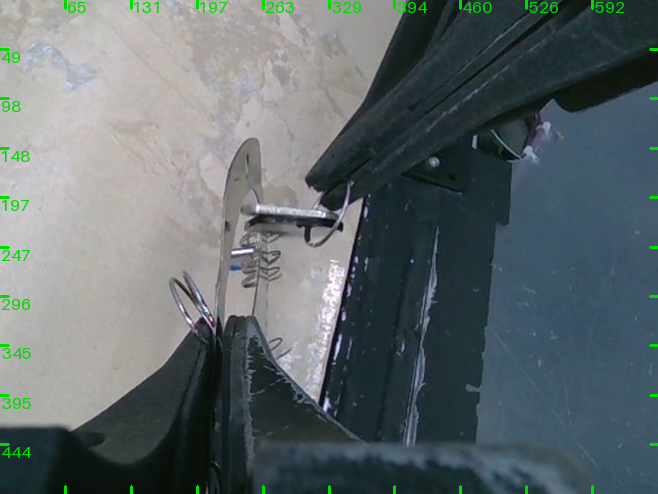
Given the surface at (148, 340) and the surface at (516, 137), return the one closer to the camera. The surface at (148, 340), I think.
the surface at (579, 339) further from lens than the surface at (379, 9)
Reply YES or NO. NO
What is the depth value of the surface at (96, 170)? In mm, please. It's roughly 388 millimeters from the lens.
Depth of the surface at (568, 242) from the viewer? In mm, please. I'd say 503 millimeters.
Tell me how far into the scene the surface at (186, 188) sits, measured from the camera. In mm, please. 407 millimeters from the camera.
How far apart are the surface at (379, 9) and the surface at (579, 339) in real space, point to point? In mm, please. My estimate is 350 millimeters.
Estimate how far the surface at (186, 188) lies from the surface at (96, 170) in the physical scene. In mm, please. Straight line: 67 millimeters.
